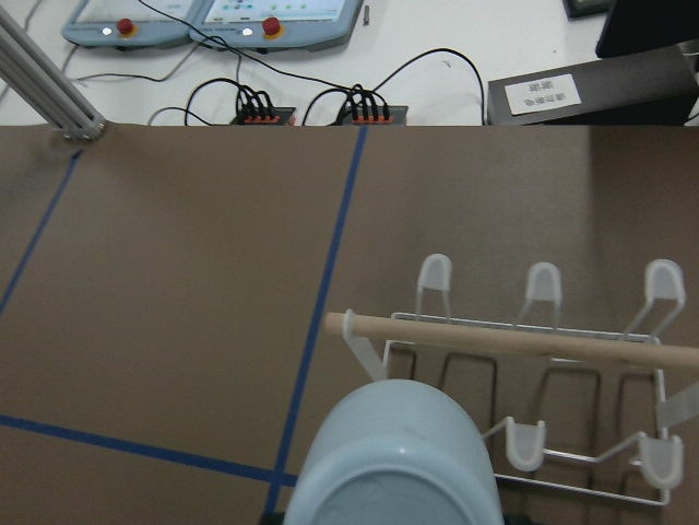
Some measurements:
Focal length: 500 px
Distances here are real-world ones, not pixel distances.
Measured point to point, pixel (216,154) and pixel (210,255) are 14 cm apart.
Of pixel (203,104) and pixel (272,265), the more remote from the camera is pixel (203,104).
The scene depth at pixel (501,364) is 45 cm.
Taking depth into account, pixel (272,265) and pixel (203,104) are 42 cm apart.
